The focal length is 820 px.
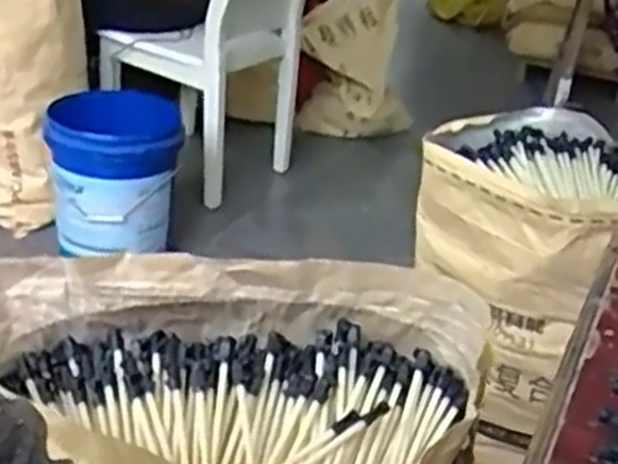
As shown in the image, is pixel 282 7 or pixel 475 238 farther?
pixel 282 7

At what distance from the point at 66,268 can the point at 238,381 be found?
171 millimetres

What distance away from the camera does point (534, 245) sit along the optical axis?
0.994m

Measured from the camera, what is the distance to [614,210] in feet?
3.051

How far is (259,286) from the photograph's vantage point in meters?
0.707

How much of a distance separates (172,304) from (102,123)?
129.2 cm

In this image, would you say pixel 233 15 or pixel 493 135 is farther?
pixel 233 15

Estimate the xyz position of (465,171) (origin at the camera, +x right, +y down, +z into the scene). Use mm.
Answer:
(198, -76, 1025)

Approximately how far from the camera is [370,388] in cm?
67.9

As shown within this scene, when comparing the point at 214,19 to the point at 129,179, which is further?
the point at 214,19

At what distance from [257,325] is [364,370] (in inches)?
4.19

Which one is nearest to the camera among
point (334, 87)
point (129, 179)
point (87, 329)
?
point (87, 329)

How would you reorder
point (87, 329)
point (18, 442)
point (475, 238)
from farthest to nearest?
point (475, 238) → point (87, 329) → point (18, 442)

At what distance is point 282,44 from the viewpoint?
7.810ft

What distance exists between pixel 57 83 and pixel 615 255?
62.00 inches

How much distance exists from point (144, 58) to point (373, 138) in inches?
38.68

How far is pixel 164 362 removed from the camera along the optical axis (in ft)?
2.219

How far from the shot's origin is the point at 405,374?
0.705 meters

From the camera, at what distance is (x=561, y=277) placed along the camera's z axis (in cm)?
100.0

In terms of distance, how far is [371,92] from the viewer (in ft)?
9.310

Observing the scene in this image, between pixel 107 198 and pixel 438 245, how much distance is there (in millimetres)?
941

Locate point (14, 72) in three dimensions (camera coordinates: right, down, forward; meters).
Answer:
(-0.715, -0.386, 2.018)

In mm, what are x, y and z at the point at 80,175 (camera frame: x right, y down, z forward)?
(-504, -126, 1827)
